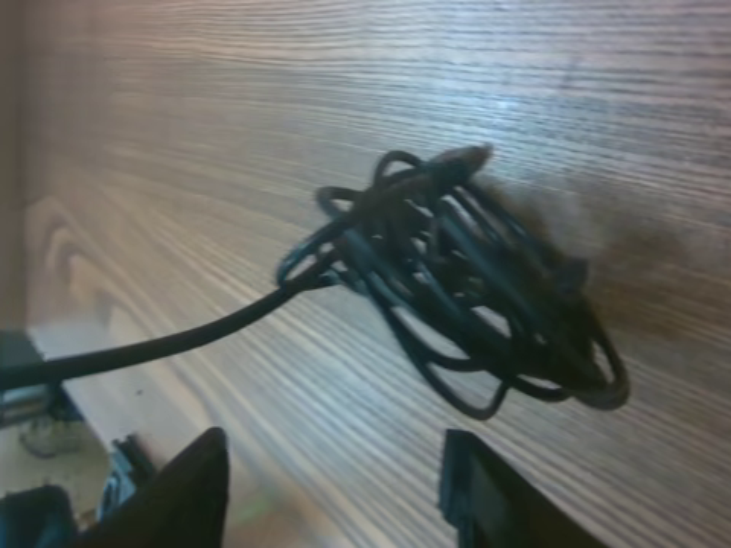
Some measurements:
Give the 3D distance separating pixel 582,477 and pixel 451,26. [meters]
approx. 0.182 meters
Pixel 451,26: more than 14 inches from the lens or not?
nope
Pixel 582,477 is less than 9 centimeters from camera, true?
nope
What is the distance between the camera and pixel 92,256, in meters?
approx. 0.509 meters
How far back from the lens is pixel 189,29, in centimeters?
approx. 34.0 centimeters
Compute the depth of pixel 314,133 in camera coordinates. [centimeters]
approx. 26.2 centimeters
